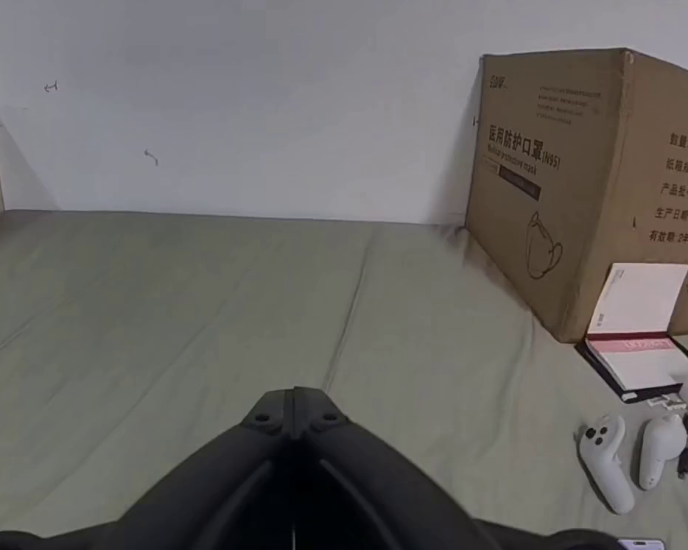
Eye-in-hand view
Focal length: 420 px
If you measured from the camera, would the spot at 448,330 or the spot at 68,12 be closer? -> spot at 448,330
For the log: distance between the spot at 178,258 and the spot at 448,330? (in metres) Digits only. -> 0.580
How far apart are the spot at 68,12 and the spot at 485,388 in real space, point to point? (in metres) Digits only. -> 1.364
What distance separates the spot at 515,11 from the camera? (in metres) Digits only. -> 0.959
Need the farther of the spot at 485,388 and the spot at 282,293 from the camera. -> spot at 282,293
